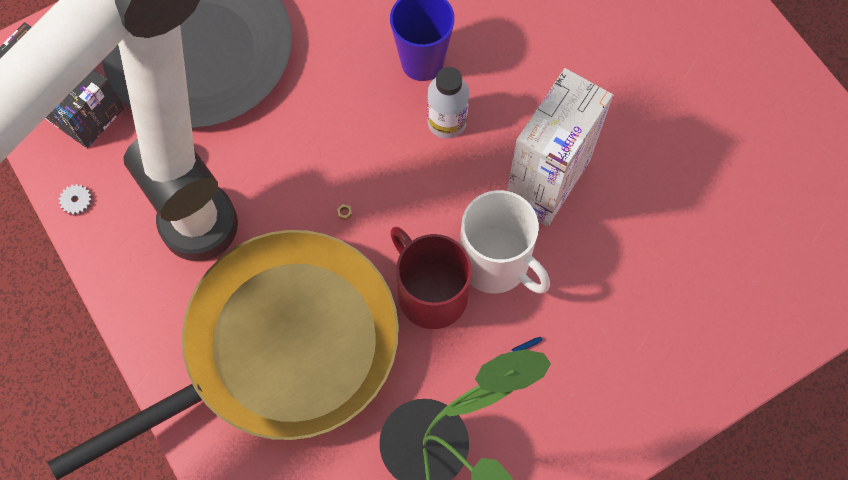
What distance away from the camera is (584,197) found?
1295 millimetres

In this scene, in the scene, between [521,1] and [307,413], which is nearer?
[307,413]

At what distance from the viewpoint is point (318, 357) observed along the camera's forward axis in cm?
122.4

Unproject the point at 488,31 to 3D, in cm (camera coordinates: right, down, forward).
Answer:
(8.2, -26.6, 137.3)

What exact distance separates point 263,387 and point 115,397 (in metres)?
0.912

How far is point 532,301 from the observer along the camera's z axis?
125.1cm

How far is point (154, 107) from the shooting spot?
3.185ft

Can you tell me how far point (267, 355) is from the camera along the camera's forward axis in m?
1.225

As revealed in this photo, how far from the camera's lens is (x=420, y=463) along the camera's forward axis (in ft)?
3.624

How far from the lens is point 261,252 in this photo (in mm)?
1243

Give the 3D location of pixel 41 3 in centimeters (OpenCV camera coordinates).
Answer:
(-82.2, -50.8, 231.3)

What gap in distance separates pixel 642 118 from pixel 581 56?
112mm

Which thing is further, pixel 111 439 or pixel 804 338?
pixel 804 338

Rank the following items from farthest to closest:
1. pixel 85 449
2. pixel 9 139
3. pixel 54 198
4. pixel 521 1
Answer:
pixel 521 1 > pixel 54 198 > pixel 85 449 > pixel 9 139

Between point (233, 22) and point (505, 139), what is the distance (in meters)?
0.379

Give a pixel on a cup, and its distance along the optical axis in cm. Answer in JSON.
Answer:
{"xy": [422, 29], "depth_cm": 133.5}

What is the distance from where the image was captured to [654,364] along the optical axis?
122.5 centimetres

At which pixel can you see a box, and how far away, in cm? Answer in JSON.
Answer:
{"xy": [558, 143], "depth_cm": 112.6}

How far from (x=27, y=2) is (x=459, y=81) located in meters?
1.445
